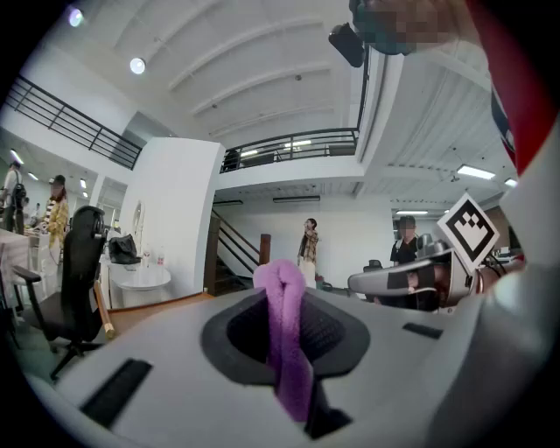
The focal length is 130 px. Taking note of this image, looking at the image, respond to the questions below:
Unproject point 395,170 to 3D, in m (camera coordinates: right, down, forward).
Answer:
(2.123, -0.965, 1.867)

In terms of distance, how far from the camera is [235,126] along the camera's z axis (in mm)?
4644

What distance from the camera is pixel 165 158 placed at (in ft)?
5.149

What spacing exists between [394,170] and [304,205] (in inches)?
89.87

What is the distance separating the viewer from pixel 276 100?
3.584 metres

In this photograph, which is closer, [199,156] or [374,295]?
[374,295]

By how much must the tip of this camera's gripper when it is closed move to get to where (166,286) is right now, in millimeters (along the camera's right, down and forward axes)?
(-1121, 576, 874)

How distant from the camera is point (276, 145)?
9.630 ft

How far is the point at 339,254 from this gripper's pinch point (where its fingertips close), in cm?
341.7

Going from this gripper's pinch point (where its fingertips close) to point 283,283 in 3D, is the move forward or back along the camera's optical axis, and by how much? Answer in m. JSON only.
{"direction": "back", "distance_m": 0.029}

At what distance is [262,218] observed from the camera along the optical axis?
3.875m

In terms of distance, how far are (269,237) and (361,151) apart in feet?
7.191

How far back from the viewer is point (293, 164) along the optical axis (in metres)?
2.474

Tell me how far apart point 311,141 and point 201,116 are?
4738 millimetres

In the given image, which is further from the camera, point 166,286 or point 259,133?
point 259,133

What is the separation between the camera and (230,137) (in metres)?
5.045

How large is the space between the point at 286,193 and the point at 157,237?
3.045 m

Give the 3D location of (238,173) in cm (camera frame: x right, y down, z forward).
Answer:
(-95.7, -112.8, 285.7)

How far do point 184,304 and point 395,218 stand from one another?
203.02 inches

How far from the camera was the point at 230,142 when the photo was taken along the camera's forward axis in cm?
502.7

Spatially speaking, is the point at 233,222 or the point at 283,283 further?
the point at 233,222

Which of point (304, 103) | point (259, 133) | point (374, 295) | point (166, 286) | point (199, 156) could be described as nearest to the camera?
point (374, 295)

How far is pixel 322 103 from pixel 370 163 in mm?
3710

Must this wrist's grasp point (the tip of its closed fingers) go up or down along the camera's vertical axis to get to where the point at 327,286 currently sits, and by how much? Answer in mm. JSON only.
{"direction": "down", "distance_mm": 1419}

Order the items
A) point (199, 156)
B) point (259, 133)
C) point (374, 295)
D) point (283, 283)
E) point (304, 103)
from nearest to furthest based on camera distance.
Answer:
point (283, 283)
point (374, 295)
point (199, 156)
point (304, 103)
point (259, 133)

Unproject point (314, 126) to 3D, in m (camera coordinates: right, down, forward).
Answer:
(1.222, -3.424, 4.003)

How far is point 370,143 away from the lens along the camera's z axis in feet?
4.940
